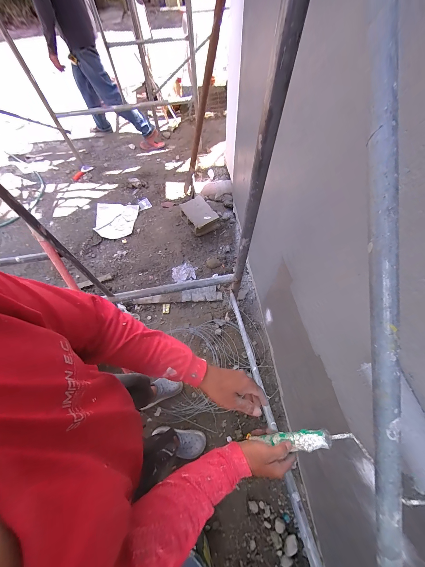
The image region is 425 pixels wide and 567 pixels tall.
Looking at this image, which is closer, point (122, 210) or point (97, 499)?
point (97, 499)

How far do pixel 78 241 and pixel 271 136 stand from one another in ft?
5.800

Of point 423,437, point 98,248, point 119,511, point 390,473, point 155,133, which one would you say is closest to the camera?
point 390,473

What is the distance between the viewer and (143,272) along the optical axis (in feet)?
5.342

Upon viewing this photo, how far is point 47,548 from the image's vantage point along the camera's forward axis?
0.544 feet

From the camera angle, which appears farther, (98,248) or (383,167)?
(98,248)

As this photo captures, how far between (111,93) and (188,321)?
7.202 ft

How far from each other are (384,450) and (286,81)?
0.543 m

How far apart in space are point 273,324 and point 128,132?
8.048 feet

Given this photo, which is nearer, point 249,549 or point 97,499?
point 97,499

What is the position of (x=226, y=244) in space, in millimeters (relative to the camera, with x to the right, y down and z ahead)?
(106, -307, 1713)

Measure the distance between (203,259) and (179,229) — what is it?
0.352m

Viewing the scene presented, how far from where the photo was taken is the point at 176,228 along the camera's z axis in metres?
1.799

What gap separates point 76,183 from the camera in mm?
2033

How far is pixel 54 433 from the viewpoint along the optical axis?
0.673ft

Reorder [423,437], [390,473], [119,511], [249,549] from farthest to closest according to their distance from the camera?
1. [249,549]
2. [423,437]
3. [119,511]
4. [390,473]

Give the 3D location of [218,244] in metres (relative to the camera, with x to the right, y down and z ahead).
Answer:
(0.049, -0.309, 1.726)

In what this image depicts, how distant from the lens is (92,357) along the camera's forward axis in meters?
0.368

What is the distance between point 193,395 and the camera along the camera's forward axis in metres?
1.258

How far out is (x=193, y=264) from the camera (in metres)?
1.656

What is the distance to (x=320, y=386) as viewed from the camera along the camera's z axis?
1.154 m

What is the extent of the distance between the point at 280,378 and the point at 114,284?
1263mm

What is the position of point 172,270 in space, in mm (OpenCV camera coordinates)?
(-297, -99, 1631)
